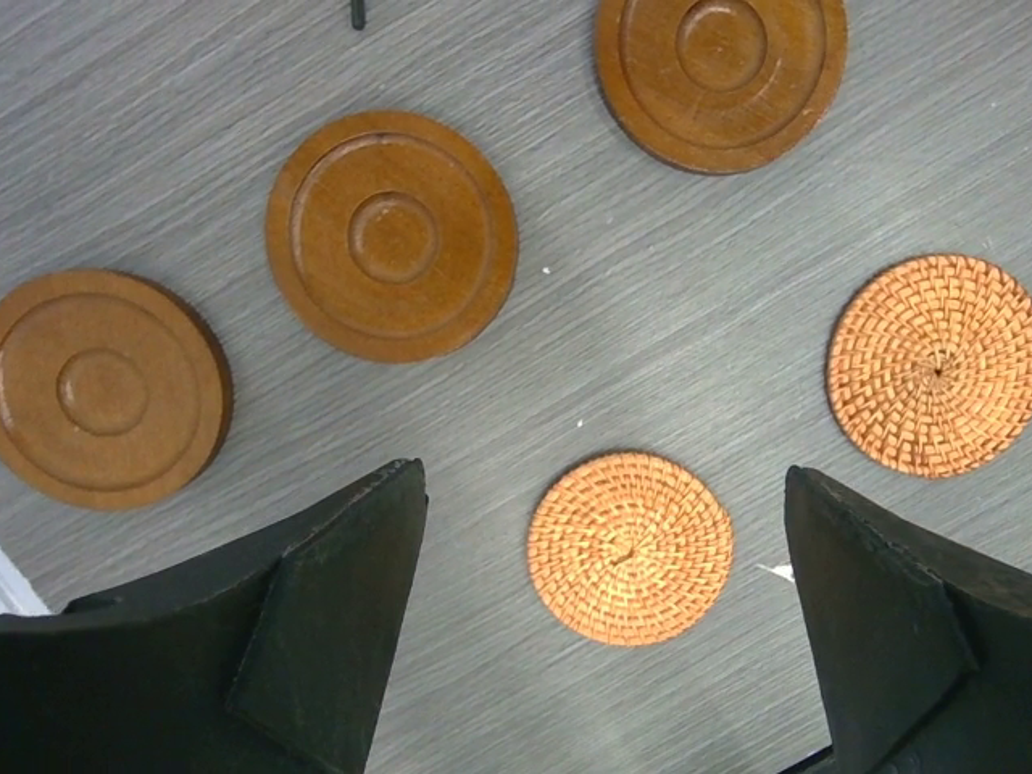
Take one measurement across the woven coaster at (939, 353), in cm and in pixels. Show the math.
Real span ≈ 10.6 cm
Edges: (887, 465), (988, 263)
Span in the image = √((988 - 887)² + (465 - 263)²) = 226 px
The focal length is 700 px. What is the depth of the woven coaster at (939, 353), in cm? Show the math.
Distance from the camera = focal length × real span / span in the image = 700 × 10.6 / 226 = 32.8 cm
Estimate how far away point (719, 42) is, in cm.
30.2
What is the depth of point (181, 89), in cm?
30.1
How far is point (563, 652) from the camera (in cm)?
35.2
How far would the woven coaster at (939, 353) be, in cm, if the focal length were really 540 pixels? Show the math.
Distance from the camera = focal length × real span / span in the image = 540 × 10.6 / 226 = 25.3 cm
